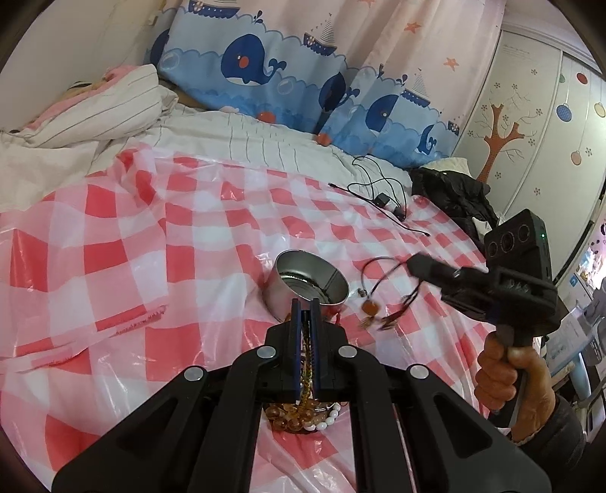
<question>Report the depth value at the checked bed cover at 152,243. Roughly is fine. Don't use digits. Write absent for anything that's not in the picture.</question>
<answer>nine inches</answer>
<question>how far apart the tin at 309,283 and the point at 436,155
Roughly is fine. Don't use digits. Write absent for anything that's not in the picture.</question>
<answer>fifty-six inches</answer>
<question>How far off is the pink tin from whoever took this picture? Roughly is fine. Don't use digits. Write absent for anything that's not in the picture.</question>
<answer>absent</answer>
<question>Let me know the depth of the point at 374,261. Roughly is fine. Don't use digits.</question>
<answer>seventeen inches</answer>
